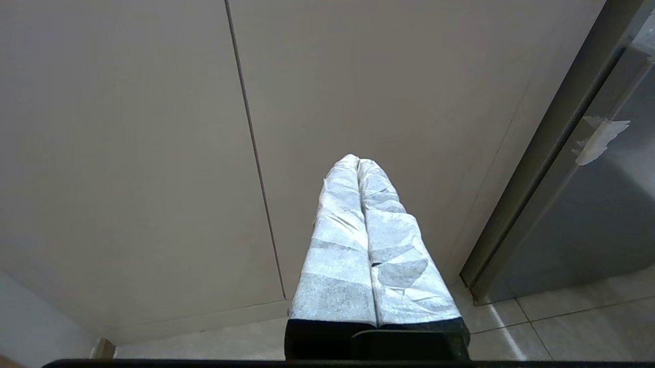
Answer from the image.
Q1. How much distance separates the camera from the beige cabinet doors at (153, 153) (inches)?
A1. The distance from the camera to the beige cabinet doors at (153, 153) is 20.8 inches.

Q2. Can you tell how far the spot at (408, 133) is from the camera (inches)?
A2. From the viewpoint of this photo, the spot at (408, 133) is 22.9 inches away.

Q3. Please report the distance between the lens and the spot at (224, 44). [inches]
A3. The spot at (224, 44) sits 17.0 inches from the camera.

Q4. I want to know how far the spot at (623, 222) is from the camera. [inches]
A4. Relative to the camera, the spot at (623, 222) sits at a depth of 28.7 inches.

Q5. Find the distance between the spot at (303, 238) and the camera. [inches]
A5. The spot at (303, 238) has a depth from the camera of 29.2 inches.

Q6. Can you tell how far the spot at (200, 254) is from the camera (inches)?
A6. The depth of the spot at (200, 254) is 28.6 inches.

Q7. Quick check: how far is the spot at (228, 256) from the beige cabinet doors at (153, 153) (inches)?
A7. The straight-line distance between the spot at (228, 256) and the beige cabinet doors at (153, 153) is 12.0 inches.

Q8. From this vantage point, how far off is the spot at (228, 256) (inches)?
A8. Along the camera's viewing axis, the spot at (228, 256) is 29.3 inches out.

